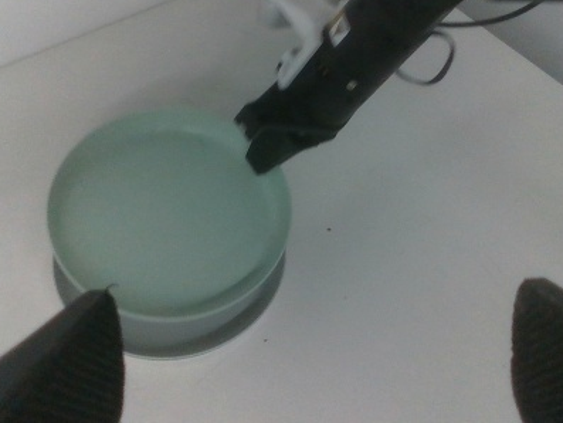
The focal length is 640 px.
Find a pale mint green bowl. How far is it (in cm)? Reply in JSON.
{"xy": [170, 219], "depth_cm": 49.7}
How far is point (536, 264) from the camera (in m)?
0.597
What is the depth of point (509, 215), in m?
0.629
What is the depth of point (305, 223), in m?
0.590
